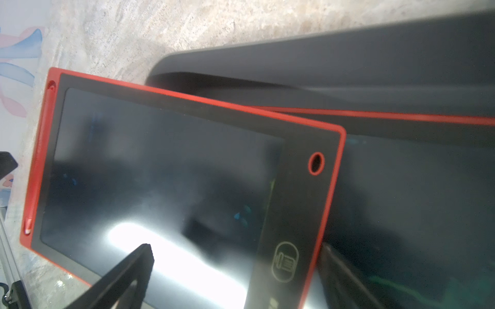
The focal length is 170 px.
Laterally, the tablet at (205, 178) lies away from the gripper tips by 19 mm left.
The axial distance from the jaws to the tablet at (205, 178) is 21 mm.
From the hand camera's perspective, the tablet at (205, 178) is offset from the gripper centerline by 32 mm up.
